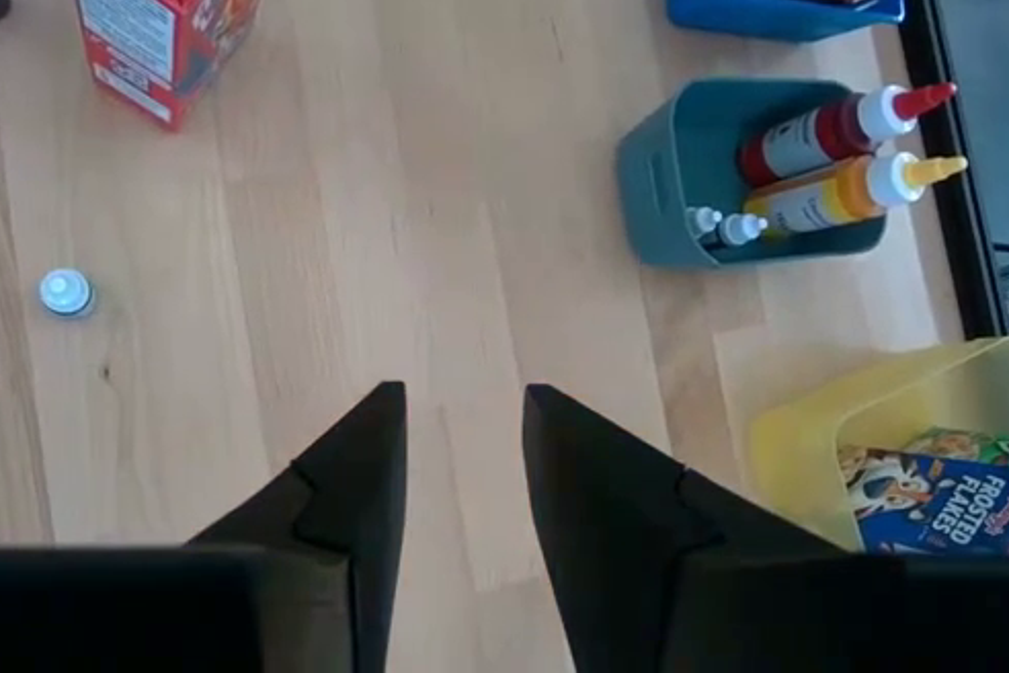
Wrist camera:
i wonder if the red squeeze bottle at (843, 130) is wider than 20 millimetres
Return JSON.
=> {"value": true}
